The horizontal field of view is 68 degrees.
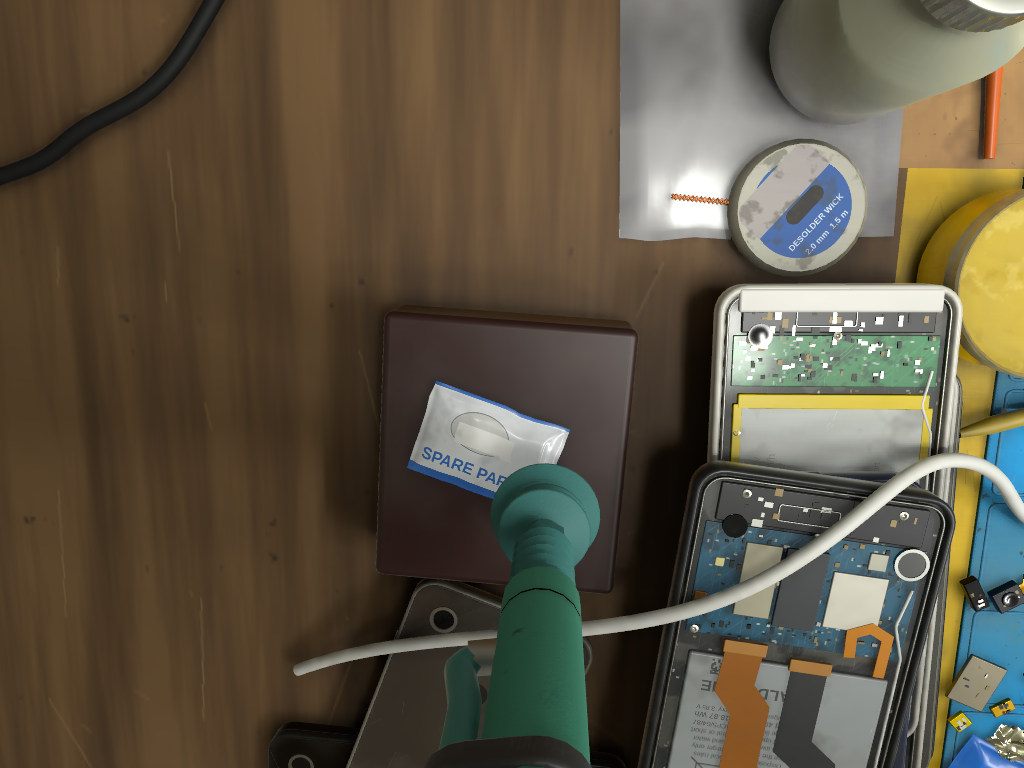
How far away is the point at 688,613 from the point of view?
24.7 cm

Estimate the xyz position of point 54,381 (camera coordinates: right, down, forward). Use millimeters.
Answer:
(-187, -1, 309)

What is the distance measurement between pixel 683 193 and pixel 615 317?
2.04 inches

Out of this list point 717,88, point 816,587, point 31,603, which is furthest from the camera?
point 31,603

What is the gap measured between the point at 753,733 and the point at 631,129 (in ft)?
0.711

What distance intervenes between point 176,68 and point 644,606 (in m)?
0.275

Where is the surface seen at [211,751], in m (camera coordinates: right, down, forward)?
(-0.134, 0.164, 0.338)

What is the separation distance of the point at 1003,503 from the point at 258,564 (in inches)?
11.81

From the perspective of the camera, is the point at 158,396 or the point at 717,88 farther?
the point at 158,396

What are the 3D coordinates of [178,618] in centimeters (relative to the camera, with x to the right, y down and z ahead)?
(-14.4, 10.1, 32.6)

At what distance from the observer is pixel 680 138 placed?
10.80 inches

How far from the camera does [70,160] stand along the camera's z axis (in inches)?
11.46

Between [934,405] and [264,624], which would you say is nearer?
[934,405]

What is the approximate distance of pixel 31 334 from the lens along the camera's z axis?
0.306 metres

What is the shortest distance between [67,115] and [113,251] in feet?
0.172

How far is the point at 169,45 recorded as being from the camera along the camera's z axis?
28.1 cm

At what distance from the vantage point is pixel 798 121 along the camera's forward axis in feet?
0.889

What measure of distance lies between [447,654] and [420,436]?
9.5 cm

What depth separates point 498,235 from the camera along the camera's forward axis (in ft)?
0.941

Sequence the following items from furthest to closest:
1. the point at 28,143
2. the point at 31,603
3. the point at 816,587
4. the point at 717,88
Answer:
the point at 31,603 → the point at 28,143 → the point at 717,88 → the point at 816,587

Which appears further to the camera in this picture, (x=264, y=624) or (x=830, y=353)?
(x=264, y=624)

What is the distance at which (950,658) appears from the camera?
30.9 centimetres

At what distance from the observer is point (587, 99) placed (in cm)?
27.6
